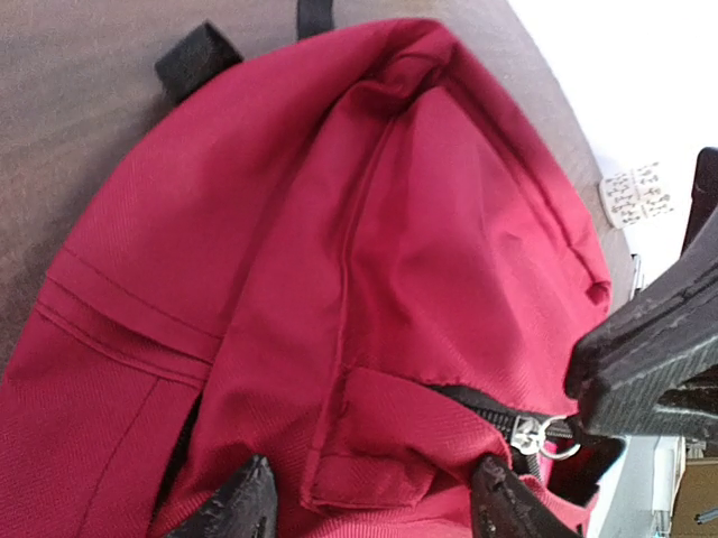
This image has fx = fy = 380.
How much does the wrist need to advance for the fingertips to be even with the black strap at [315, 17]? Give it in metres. 0.194
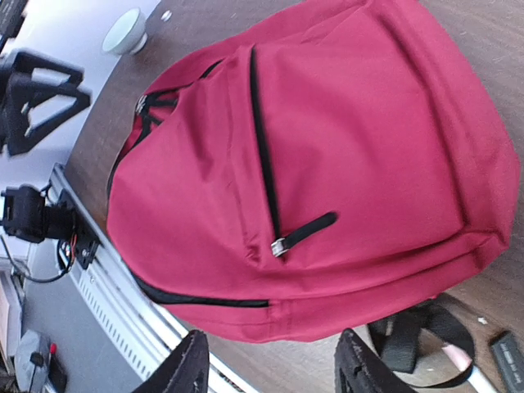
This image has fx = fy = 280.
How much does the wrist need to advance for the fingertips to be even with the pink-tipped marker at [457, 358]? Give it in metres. 0.040
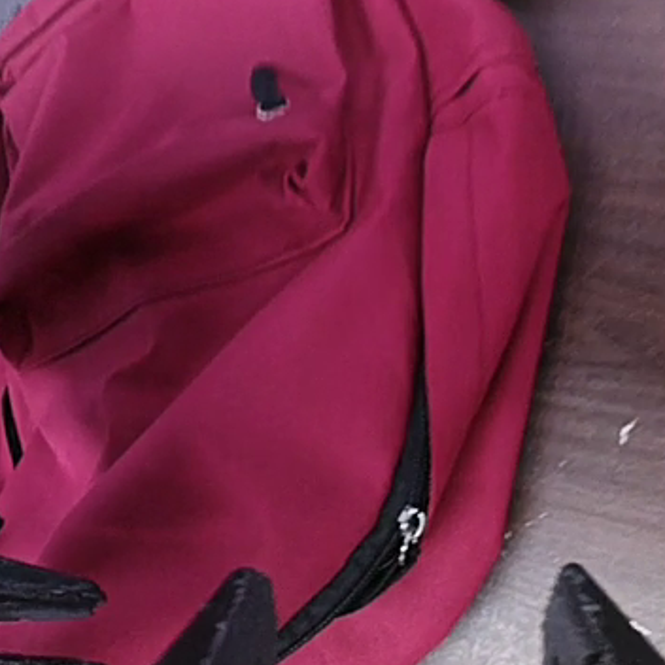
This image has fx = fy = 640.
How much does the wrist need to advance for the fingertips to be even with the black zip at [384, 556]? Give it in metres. 0.056
